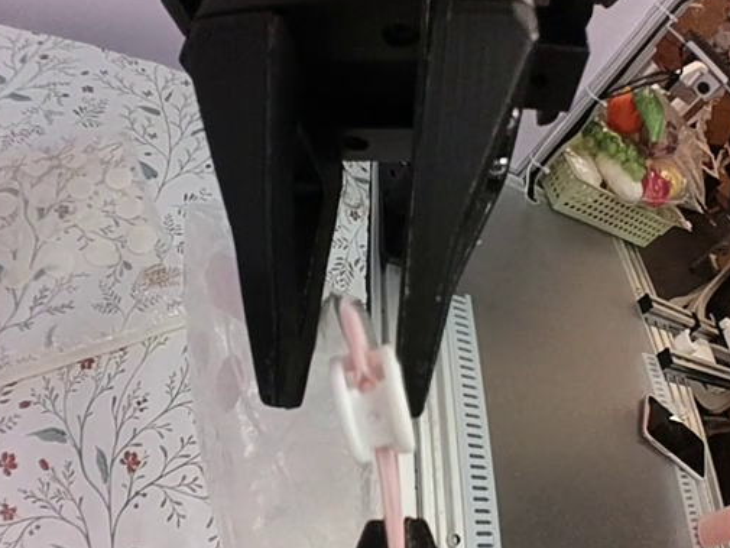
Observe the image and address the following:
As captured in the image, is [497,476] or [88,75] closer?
[497,476]

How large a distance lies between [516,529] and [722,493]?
1.677 feet

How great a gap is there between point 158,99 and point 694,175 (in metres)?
0.909

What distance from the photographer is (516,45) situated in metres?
0.077

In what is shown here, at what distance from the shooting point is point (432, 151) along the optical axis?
8.4 centimetres

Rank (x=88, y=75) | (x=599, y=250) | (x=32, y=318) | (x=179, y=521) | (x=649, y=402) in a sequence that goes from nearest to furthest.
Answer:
(x=179, y=521)
(x=32, y=318)
(x=88, y=75)
(x=649, y=402)
(x=599, y=250)

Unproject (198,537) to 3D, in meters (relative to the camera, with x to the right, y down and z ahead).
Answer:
(-0.122, 0.187, 0.307)

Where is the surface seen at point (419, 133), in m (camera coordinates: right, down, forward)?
(0.010, -0.025, 0.084)

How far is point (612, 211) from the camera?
804mm

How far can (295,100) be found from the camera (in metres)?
0.102

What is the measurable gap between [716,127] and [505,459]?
4062 mm

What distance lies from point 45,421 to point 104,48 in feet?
1.733

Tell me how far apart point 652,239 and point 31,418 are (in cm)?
101.2

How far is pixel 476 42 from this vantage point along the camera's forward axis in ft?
0.260

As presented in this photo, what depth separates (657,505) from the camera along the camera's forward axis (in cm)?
49.5

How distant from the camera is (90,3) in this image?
1.911 feet

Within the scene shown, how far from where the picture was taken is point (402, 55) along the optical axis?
0.331 ft

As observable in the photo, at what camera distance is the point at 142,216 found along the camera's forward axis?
45.4 cm

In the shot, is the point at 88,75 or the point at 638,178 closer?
the point at 88,75

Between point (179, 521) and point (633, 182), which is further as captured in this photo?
point (633, 182)

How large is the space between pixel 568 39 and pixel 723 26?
13.114 feet

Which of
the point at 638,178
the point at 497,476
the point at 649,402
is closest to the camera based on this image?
the point at 497,476

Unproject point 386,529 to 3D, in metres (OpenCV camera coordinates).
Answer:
(0.004, 0.047, 0.082)
